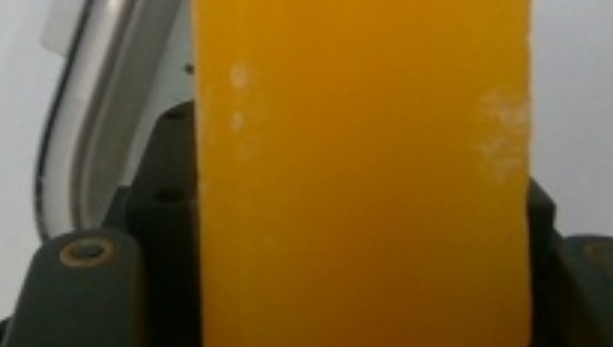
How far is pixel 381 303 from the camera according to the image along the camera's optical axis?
0.073 m

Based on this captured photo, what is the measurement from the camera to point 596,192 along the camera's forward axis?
0.657ft

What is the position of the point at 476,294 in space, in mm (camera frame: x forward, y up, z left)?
(74, -14, -19)

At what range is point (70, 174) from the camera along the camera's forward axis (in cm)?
15.4

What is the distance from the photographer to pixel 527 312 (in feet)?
0.249

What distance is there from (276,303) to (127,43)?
11.1 cm

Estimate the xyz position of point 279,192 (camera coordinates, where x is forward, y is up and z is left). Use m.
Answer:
(0.071, -0.002, 0.003)

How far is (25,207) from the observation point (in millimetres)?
202

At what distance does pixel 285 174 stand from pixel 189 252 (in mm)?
21

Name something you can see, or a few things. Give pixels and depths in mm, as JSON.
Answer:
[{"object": "orange block", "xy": [360, 157], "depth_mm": 72}]

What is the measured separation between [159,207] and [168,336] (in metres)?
0.017

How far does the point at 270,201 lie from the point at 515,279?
29 millimetres

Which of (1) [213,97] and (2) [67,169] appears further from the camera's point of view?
(2) [67,169]

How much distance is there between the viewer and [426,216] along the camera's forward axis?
0.073 meters

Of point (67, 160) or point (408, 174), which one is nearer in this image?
point (408, 174)

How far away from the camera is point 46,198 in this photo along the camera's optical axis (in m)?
0.147

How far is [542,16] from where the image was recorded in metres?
0.203
